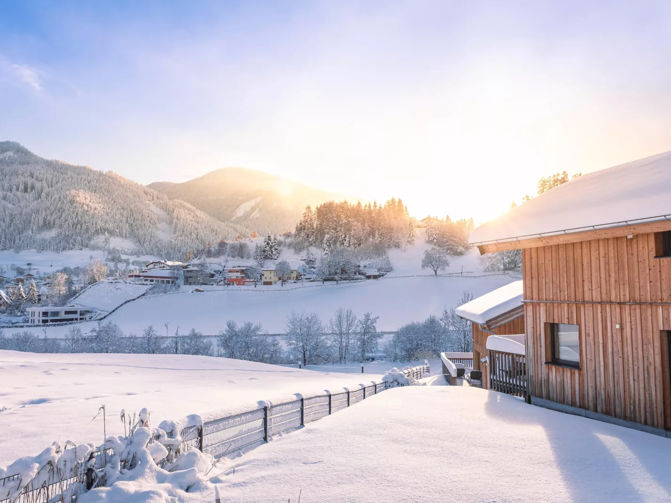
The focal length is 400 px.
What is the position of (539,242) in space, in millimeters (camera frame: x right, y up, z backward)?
(4253, 177, -8308)

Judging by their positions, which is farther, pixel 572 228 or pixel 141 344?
pixel 141 344

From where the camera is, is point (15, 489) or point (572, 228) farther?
point (572, 228)

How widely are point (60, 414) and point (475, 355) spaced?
16039mm

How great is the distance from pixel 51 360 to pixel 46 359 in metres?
0.65

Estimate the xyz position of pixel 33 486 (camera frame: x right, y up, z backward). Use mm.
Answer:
(-2622, -2038, -3417)

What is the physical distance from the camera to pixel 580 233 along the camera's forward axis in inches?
293

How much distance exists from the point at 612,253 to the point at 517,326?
330 inches

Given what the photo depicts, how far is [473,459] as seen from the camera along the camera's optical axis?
4954mm

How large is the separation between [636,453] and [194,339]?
47725mm

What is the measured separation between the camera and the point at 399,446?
214 inches

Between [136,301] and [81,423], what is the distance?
71.5 m

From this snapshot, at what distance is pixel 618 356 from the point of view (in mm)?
7228

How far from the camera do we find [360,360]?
45.5m

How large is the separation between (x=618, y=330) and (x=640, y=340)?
380mm

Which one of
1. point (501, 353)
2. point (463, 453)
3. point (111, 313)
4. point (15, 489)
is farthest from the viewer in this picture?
point (111, 313)

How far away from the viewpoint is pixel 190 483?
420 cm

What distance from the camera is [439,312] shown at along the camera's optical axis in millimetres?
56209

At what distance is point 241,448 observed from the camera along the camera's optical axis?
6.08m

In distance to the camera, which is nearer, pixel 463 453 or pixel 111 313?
pixel 463 453

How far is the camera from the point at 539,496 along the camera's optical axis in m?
4.05

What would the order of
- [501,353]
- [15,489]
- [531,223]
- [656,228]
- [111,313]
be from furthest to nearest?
[111,313], [501,353], [531,223], [656,228], [15,489]

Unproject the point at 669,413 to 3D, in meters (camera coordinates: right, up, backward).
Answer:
(5.47, -2.66, -6.54)
